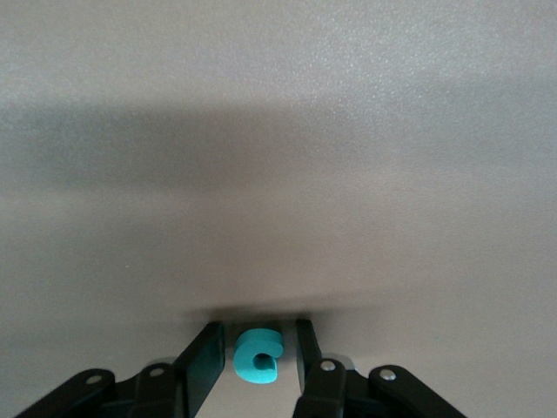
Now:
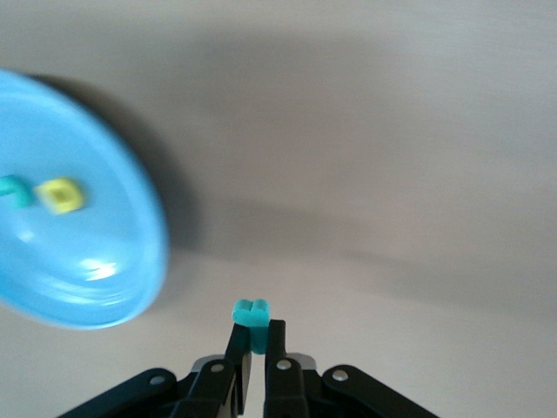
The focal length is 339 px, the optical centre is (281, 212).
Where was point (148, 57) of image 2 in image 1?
out of view
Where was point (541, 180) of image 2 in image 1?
[306, 281]
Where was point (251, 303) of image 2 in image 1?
moved
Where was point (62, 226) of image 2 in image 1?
out of view
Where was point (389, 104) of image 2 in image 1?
[86, 243]
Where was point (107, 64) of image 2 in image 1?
out of view
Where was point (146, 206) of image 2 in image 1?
out of view
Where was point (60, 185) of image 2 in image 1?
out of view
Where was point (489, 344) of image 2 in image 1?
out of view
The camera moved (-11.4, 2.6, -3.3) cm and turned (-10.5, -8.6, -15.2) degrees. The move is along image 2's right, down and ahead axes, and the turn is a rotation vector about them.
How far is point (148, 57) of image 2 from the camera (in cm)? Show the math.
Same point in image 1: out of view, so can't triangulate
Depth ≈ 19.0 cm
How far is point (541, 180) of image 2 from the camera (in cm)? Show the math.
Same point in image 1: (306, 281)
Lens distortion: small
Corrected for the turn = (306, 281) rotated by (10.5, 8.6, 15.2) degrees = (346, 230)
Disparity in x = 346 − 541 = -195 px
Pixels from centre = 346 − 281 = 65 px
Depth = (focal length × move right − pixels from centre × move ahead) ÷ disparity = (339 × (-11.4) − 65 × (-3.3)) ÷ (-195) = (-3864.6 − (-214.5)) ÷ (-195) = -3650.1 ÷ (-195) = 18.7 cm
